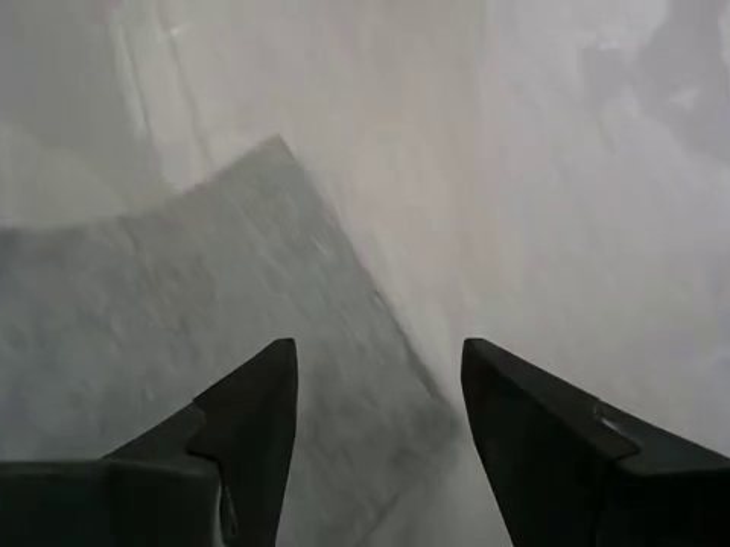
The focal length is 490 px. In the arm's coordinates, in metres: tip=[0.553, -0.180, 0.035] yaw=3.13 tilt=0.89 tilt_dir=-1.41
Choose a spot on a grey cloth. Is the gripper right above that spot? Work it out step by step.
Grey cloth: at (32, 339)
Going straight down, the gripper lands at: (388, 389)
Offset right in the image ≈ -0.112 m
Offset up in the image ≈ 0.023 m
Image right, in the arm's axes = (cos(yaw), sin(yaw)) = (cos(3.13), sin(3.13)) = (-1.000, 0.012)
Image up, in the arm's axes = (-sin(yaw), cos(yaw)) = (-0.012, -1.000)
Move = offset right × image right + offset up × image up = -0.112 × (-1.000, 0.012) + 0.023 × (-0.012, -1.000) = (0.112, -0.024) m
Target = tip + move = (0.553, -0.180) + (0.112, -0.024) = (0.665, -0.204) m
Distance to move = √(0.112² + (-0.024)²) = 0.115 m
Lined up (within 0.02 m)? 0.115 ≥ 0.02, so no
